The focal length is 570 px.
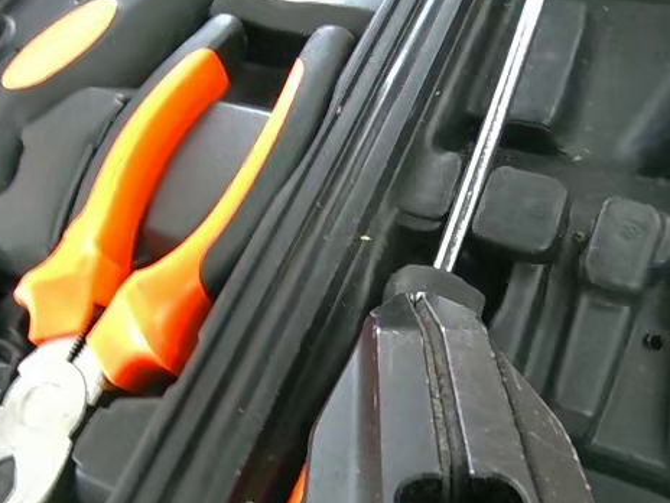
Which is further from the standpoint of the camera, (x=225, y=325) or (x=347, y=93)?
(x=347, y=93)

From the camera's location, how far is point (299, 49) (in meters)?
0.15

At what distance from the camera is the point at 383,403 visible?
0.208 ft

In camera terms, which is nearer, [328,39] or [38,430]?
[38,430]

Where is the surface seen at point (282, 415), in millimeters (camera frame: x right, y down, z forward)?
(-9, 28, 96)

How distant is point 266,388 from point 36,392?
0.152ft

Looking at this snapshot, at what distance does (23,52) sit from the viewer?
6.40 inches

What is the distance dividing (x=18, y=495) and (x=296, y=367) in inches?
2.10

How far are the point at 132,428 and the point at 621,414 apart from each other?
8.7cm

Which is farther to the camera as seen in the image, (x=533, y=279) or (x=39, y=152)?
(x=39, y=152)

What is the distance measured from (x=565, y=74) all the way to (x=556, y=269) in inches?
2.02

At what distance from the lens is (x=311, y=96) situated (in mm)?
130

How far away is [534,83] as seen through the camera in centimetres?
13.4

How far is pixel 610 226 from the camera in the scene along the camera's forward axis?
0.351 ft

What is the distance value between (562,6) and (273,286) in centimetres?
10.5

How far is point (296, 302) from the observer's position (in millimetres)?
103

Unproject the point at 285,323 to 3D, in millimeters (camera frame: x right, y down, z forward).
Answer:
(-9, 13, 101)

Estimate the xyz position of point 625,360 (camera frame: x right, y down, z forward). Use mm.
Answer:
(55, 20, 102)

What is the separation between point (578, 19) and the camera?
141 millimetres

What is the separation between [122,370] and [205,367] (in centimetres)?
1.9

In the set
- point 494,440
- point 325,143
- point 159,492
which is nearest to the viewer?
point 494,440

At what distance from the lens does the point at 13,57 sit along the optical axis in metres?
0.16

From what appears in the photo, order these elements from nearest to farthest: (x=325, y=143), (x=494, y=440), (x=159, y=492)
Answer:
(x=494, y=440) → (x=159, y=492) → (x=325, y=143)
